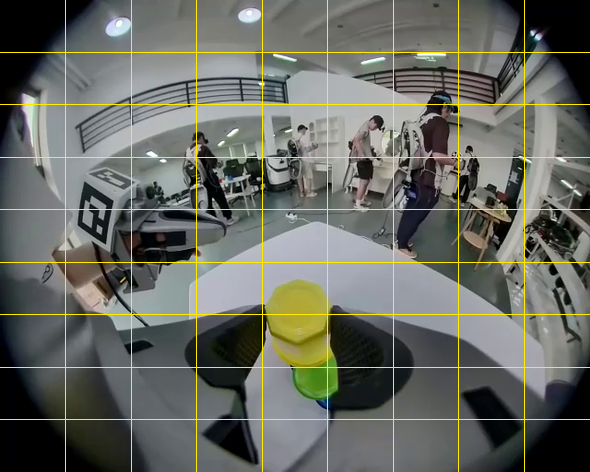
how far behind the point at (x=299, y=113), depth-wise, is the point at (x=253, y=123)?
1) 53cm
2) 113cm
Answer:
1
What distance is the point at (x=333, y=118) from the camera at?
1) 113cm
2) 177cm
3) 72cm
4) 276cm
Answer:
4
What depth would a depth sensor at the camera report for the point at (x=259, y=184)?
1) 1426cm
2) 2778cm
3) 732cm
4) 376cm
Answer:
4
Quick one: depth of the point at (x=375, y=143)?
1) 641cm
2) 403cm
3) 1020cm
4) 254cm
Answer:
4
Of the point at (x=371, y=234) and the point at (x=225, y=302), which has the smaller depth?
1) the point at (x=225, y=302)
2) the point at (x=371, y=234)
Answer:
1
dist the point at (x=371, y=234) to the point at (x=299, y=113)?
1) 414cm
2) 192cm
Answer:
1
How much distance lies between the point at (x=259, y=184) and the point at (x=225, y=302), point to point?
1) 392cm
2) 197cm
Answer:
1
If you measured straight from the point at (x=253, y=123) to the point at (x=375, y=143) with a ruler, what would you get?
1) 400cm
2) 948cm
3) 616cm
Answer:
1
